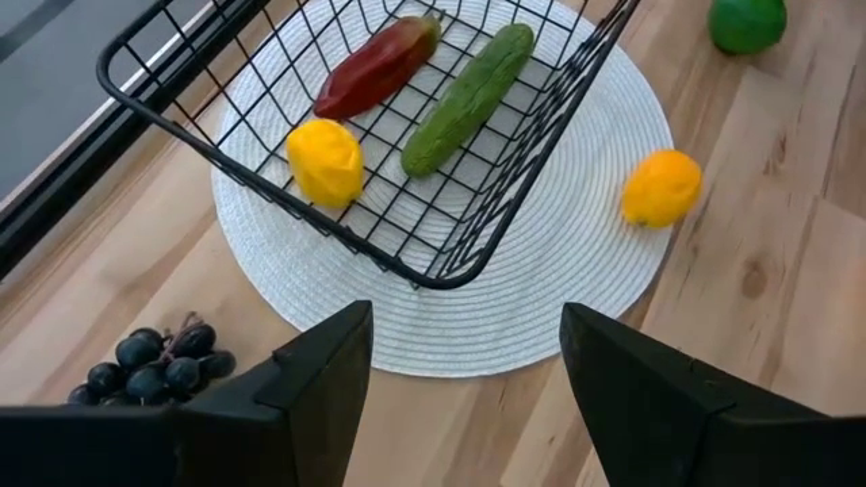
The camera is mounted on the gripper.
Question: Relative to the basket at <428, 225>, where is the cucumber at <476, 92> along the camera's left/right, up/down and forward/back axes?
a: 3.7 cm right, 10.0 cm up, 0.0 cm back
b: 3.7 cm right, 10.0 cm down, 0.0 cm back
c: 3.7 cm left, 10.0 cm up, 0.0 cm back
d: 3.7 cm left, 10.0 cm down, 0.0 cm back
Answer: a: 3.7 cm right, 10.0 cm up, 0.0 cm back

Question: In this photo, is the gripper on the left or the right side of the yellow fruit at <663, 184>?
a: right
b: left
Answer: b: left

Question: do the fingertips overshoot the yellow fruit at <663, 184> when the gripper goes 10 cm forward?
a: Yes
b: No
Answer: b: No

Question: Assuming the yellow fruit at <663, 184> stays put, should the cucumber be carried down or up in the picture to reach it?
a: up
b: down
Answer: b: down

